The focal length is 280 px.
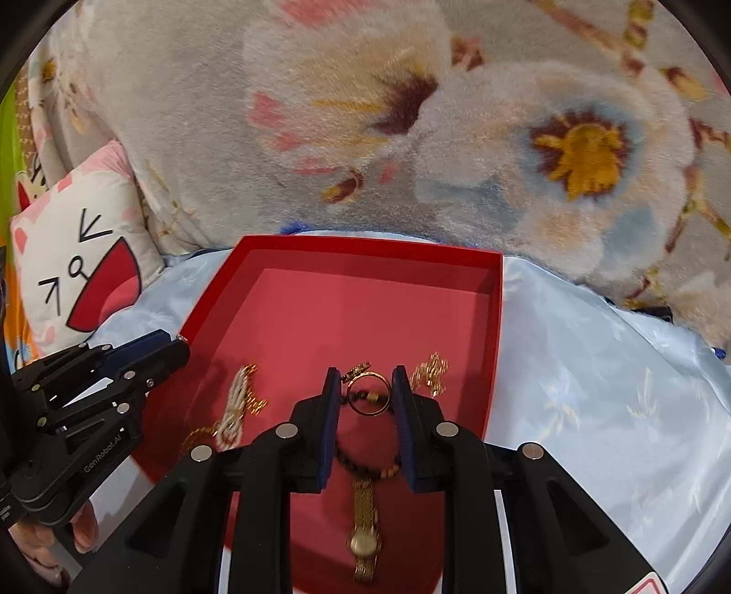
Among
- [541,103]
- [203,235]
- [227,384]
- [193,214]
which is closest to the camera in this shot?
[541,103]

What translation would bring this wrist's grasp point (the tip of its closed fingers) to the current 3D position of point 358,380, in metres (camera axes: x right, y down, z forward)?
(-0.007, 0.017, 0.074)

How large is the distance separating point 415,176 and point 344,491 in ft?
0.760

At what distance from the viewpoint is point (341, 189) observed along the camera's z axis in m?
0.234

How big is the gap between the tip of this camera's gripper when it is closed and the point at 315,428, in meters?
0.051

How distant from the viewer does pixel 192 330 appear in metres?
0.219

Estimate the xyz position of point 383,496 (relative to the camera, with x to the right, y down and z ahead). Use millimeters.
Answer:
(10, 122, 152)

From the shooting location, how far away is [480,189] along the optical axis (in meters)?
0.185

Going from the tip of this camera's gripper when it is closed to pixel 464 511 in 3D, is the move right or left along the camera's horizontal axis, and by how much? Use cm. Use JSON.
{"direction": "right", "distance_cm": 2.0}

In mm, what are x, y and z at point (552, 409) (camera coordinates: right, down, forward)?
(126, 69, 153)

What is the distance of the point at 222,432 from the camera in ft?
0.622

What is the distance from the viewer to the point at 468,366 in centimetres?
19.1

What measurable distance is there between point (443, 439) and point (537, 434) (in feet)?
0.415

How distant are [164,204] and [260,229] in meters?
0.205

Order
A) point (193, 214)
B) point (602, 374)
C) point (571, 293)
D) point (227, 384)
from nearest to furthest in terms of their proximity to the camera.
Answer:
1. point (602, 374)
2. point (571, 293)
3. point (227, 384)
4. point (193, 214)

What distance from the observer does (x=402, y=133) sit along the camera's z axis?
0.168 metres

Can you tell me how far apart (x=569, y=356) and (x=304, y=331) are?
8.46 inches

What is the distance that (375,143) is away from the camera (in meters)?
0.183

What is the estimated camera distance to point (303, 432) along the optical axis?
0.079 metres

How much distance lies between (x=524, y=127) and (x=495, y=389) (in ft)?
0.570

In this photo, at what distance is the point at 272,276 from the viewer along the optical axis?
28.8cm

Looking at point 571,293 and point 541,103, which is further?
point 571,293

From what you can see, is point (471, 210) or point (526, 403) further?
point (471, 210)

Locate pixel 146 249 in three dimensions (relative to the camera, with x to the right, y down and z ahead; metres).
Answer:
(-0.394, -0.102, 0.385)

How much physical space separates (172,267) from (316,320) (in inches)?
13.31

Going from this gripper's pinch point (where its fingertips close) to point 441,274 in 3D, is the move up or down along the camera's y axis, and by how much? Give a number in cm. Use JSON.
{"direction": "up", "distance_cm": 6.2}
